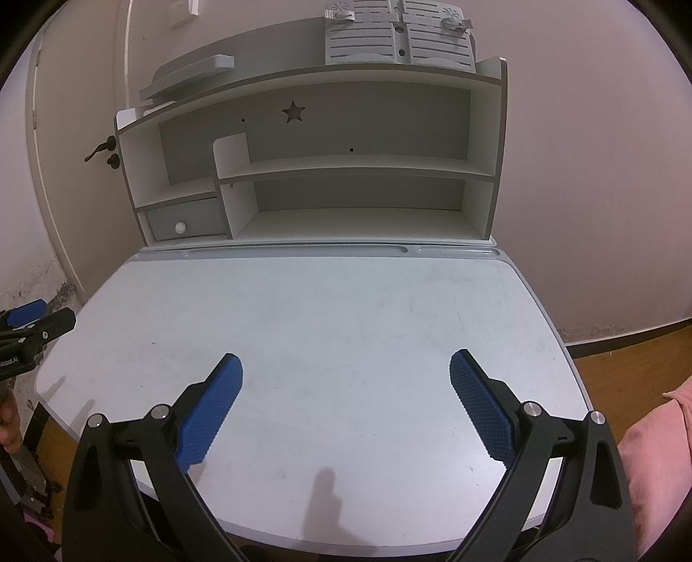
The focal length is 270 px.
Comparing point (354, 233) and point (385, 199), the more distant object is point (385, 199).
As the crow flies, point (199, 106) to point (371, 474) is 66.7 centimetres.
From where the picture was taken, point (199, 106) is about 40.8 centimetres away.
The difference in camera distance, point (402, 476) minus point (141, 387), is -5.7 centimetres.
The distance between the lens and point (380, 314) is 30.5 centimetres.
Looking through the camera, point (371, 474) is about 16.2 centimetres away.
